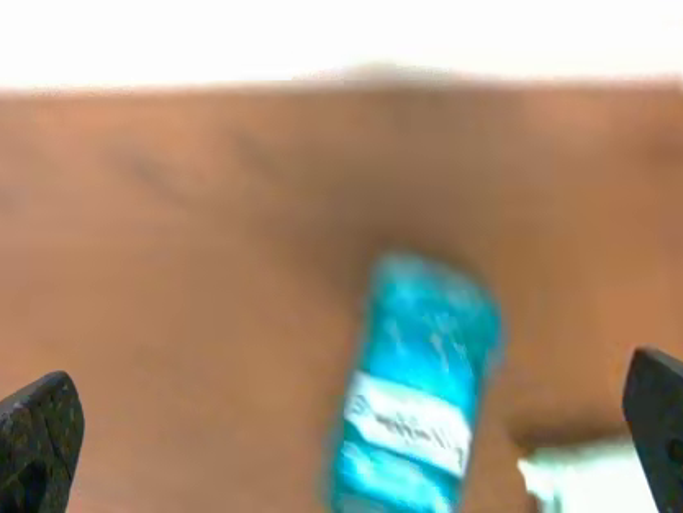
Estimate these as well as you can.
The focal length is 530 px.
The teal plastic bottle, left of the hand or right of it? Right
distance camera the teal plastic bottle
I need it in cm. 28.8 cm
